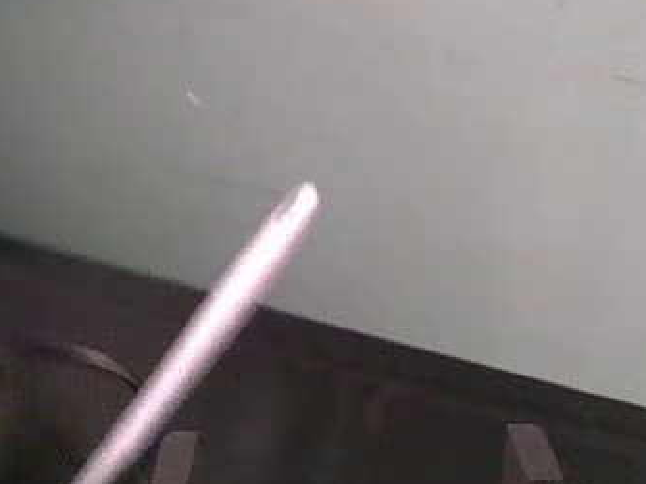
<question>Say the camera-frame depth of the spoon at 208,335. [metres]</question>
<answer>0.240 m.</answer>
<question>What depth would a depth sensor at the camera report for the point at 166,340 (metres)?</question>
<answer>0.451 m.</answer>
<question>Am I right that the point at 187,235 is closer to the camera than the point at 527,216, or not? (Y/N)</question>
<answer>N.</answer>
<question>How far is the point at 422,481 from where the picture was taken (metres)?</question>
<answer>0.391 m.</answer>
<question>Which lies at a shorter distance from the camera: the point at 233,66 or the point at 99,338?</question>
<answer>The point at 99,338.</answer>
